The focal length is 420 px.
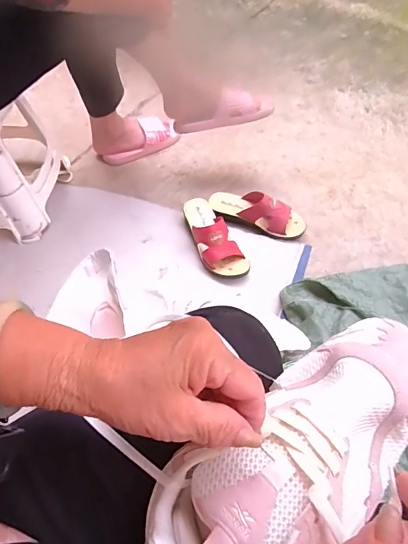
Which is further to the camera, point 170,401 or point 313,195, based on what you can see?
point 313,195

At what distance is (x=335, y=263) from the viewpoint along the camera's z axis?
93.0 cm

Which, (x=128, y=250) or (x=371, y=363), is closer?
(x=371, y=363)

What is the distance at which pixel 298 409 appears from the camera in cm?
29.3

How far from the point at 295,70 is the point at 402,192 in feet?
1.973

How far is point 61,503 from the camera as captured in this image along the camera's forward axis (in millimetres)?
325

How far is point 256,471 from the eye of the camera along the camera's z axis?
0.274 m

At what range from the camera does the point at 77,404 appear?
0.727 feet

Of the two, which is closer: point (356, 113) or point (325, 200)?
point (325, 200)

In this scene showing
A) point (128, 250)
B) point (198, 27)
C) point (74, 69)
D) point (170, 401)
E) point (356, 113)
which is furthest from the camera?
point (198, 27)

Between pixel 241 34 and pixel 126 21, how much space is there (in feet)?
3.158

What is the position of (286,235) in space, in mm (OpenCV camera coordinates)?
(187, -82, 955)

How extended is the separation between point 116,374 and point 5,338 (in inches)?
2.58

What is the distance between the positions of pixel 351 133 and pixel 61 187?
2.633 feet

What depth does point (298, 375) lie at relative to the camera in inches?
13.53

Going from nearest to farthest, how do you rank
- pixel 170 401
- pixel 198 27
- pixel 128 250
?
1. pixel 170 401
2. pixel 128 250
3. pixel 198 27

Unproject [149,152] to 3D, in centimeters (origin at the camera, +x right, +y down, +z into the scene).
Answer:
(-14.9, -32.5, 114.4)

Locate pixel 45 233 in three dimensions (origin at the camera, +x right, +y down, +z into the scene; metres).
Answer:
(-0.377, -0.091, 1.002)

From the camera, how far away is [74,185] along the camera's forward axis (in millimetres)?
1111

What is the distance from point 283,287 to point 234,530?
2.163ft

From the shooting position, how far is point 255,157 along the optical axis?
1136mm

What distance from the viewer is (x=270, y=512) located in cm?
26.1

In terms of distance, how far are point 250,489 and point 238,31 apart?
66.33 inches
